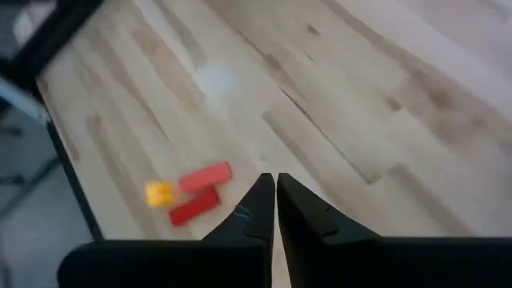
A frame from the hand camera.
What 3D move in camera directions (left/right, up/down, forward/back) takes the yellow cube at (158,189) to the position of the red bar at (206,200)?
Right: 6.7cm, down: 1.4cm, back: 0.6cm.
Does the yellow cube at (158,189) come in wider than 1.7cm? Answer yes or no.
Yes.
